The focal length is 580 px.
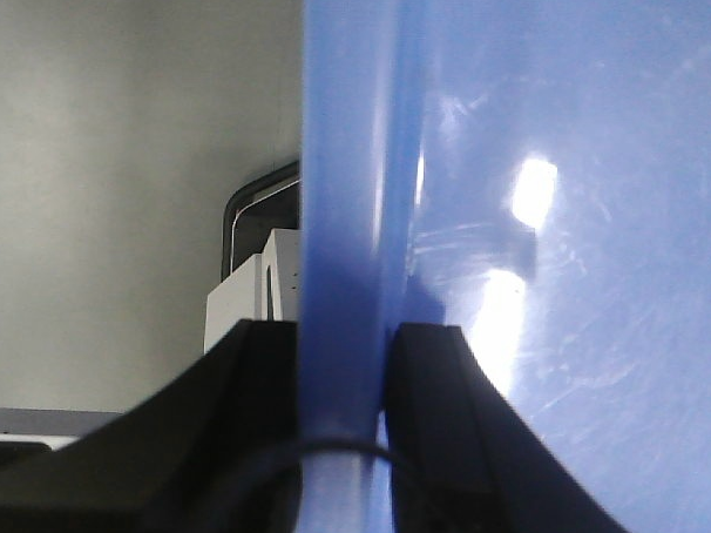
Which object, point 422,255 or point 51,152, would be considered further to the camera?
point 51,152

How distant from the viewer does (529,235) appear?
139 mm

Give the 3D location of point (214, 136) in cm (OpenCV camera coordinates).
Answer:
(-24.3, -22.3, 98.0)

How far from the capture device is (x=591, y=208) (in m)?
0.138

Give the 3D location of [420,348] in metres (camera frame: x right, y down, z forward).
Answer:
(0.011, 0.014, 0.101)

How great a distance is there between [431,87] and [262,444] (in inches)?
3.24

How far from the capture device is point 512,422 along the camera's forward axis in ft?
0.276

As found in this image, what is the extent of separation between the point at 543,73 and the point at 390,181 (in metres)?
0.044

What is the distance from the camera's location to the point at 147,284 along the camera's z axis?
1033 millimetres

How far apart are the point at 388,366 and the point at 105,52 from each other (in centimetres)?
95.6

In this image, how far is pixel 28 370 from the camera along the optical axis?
107.7cm

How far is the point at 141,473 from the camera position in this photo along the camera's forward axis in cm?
6.3

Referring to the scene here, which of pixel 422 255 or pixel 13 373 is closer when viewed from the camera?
pixel 422 255

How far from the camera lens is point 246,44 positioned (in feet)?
3.187

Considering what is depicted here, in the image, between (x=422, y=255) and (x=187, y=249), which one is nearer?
(x=422, y=255)

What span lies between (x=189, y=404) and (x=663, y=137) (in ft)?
0.384

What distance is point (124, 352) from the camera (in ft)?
3.416

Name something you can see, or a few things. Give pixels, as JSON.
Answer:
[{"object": "white box", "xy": [257, 295]}]
